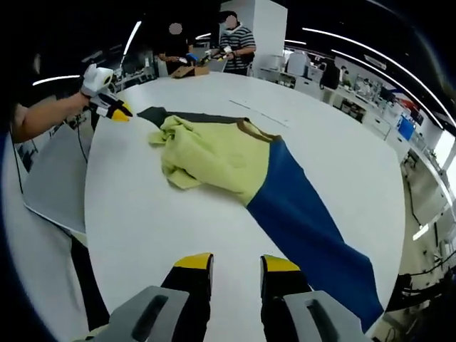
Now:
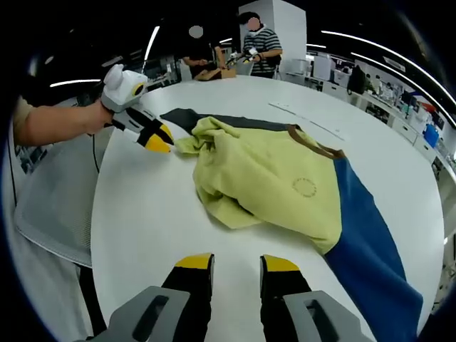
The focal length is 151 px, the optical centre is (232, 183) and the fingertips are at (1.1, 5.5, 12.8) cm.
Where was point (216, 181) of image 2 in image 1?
[174, 159]
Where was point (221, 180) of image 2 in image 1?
[175, 157]
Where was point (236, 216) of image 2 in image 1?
[185, 180]
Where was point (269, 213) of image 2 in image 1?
[208, 178]
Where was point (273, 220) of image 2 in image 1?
[208, 181]
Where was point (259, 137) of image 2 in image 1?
[212, 128]
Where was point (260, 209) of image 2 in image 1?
[201, 176]
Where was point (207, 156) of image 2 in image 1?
[170, 144]
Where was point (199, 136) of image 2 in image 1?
[166, 130]
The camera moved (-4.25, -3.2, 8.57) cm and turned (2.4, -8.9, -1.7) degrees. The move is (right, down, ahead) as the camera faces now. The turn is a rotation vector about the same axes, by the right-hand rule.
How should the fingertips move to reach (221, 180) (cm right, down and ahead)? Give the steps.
In image 1: (175, 157)
Lens distortion: too large to triangulate
Depth ≈ 15.8 cm
Right of the camera = (x − centre x) × depth ÷ focal length = (221 − 232) × 15.8 ÷ 151 = -1.2 cm
Down from the camera = (y − centre y) × depth ÷ focal length = (180 − 183) × 15.8 ÷ 151 = -0.3 cm
From the fingertips = (right, down, depth) − fingertips = (-1.2, -0.3, 15.8) − (1.1, 5.5, 12.8) = (-2.3, -5.8, 3.0) cm
Between the fingers? no
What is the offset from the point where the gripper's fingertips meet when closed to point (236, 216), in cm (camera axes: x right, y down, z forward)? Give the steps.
In image 1: (185, 180)
Lens distortion: small
With the camera's turn undone = (185, 180) rotated by (-2.4, 8.9, 1.7) degrees = (210, 185)
Parallax in y = 185 − 216 = -31 px
Pixels from centre = 185 − 183 = 2 px
Depth = (focal length × move down − pixels from centre × move ahead) ÷ parallax = (151 × (-3.2) − 2 × 8.57) ÷ (-31) = (-483.2 − 17.14) ÷ (-31) = -500.34 ÷ (-31) = 16.1 cm
Right of the camera = (x − centre x) × depth ÷ focal length = (236 − 232) × 16.1 ÷ 151 = 0.4 cm
Down from the camera = (y − centre y) × depth ÷ focal length = (216 − 183) × 16.1 ÷ 151 = 3.5 cm
From the fingertips = (right, down, depth) − fingertips = (0.4, 3.5, 16.1) − (1.1, 5.5, 12.8) = (-0.7, -2.0, 3.3) cm
Between the fingers? no
